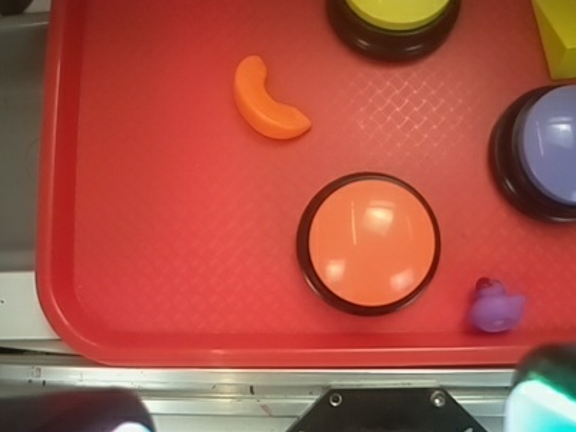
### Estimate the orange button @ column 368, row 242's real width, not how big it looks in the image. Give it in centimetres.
Approximately 8.3 centimetres.

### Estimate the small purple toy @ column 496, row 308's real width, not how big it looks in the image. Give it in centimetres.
Approximately 3.3 centimetres.

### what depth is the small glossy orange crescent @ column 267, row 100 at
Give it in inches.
About 11.9 inches from the camera.

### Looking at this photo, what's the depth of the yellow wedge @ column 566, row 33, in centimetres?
Maybe 29.8 centimetres.

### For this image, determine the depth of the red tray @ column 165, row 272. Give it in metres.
The red tray @ column 165, row 272 sits about 0.305 metres away.

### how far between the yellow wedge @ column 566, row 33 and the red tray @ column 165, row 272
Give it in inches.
Approximately 12.0 inches.

